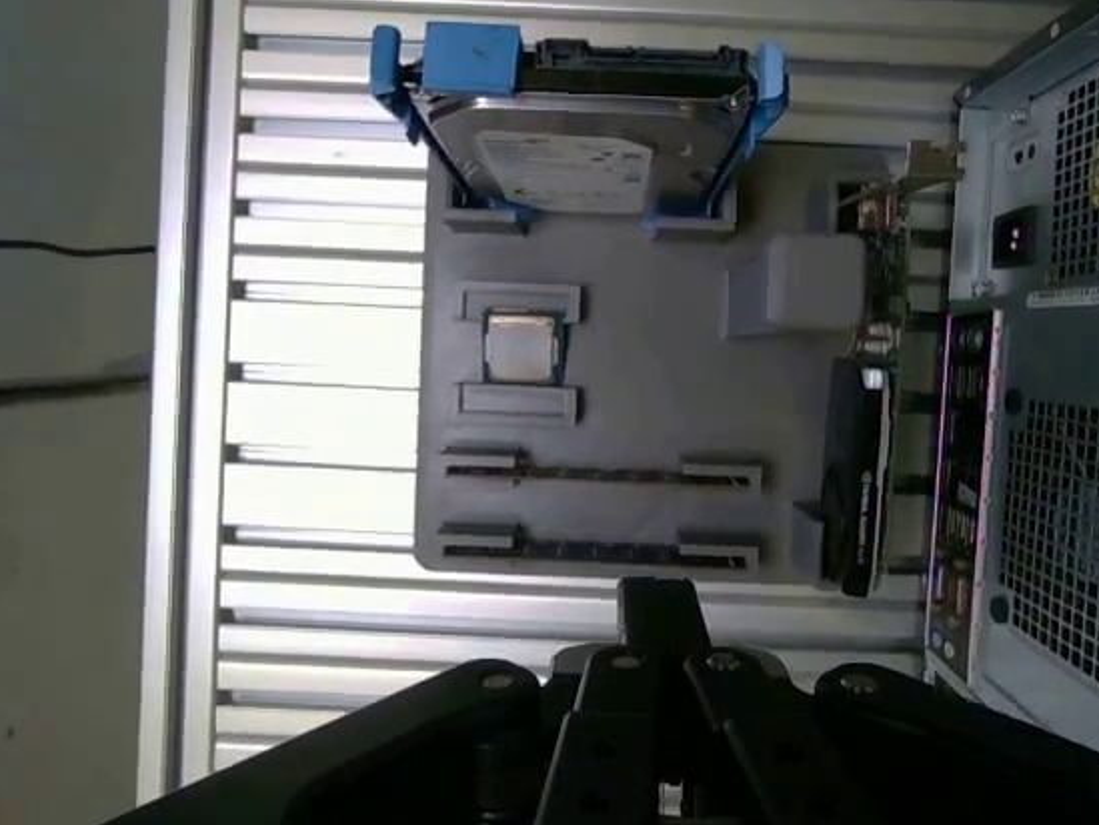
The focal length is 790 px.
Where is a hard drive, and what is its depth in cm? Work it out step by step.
Pixel: (553, 125)
Edge pixels: (393, 112), (757, 139)
Apparent span = sqrt((757 - 393)**2 + (139 - 112)**2) = 365 px
Actual span ~ 11.2 cm
Distance from the camera = focal length * actual span / apparent span = 790 * 11.2 / 365 = 24.2 cm
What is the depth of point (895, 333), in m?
0.295
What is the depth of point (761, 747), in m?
0.088
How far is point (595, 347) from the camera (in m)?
0.370
